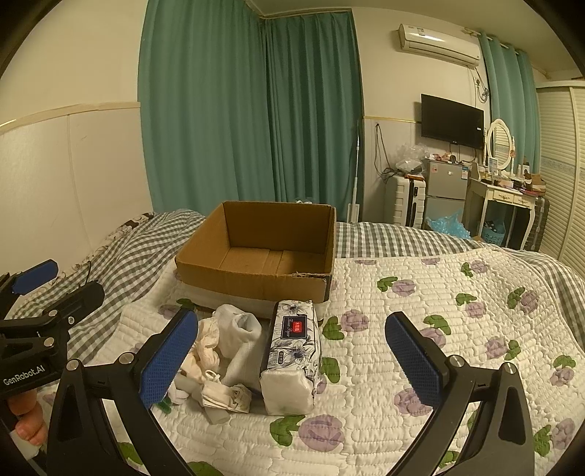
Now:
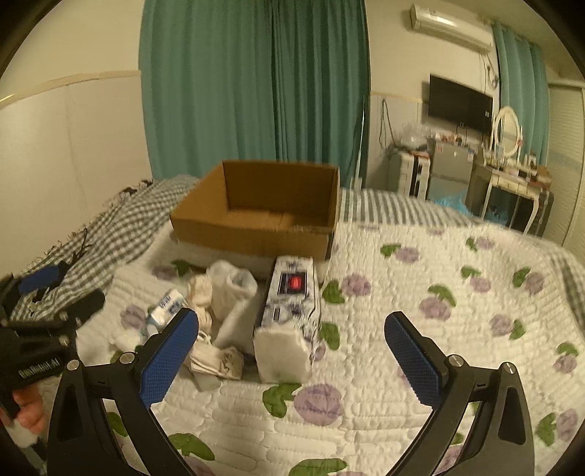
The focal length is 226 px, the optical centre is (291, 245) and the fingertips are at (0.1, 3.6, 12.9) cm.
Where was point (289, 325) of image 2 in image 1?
[292, 367]
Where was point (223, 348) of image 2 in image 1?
[232, 385]
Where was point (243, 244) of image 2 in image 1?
[246, 288]
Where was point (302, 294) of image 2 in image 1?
[303, 338]
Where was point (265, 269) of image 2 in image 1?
[268, 311]
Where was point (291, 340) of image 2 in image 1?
[294, 380]
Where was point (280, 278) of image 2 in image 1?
[282, 322]
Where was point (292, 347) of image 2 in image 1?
[295, 385]
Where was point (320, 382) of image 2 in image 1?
[322, 413]
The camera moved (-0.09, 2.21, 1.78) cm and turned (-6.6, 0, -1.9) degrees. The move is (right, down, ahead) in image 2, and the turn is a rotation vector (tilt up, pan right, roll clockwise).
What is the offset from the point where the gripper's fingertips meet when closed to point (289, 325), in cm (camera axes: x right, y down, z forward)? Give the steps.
Match in image 1: (292, 367)
Lens distortion: too large to triangulate
Depth ≈ 16.5 cm
Right of the camera ≈ -0.2 cm
Down from the camera ≈ 6.1 cm
Offset = (right, down, depth) - fingertips = (-0.2, 6.1, 16.5) - (0.1, 3.6, 12.9) = (-0.3, 2.5, 3.6) cm
Would the fingertips close on that exact spot? no
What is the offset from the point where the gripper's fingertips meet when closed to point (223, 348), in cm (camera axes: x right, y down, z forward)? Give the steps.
Match in image 1: (232, 385)
Lens distortion: too large to triangulate
Depth ≈ 21.1 cm
Right of the camera ≈ -7.1 cm
Down from the camera ≈ 10.7 cm
Offset = (right, down, depth) - fingertips = (-7.1, 10.7, 21.1) - (0.1, 3.6, 12.9) = (-7.2, 7.1, 8.2) cm
Would the fingertips close on that exact spot? no
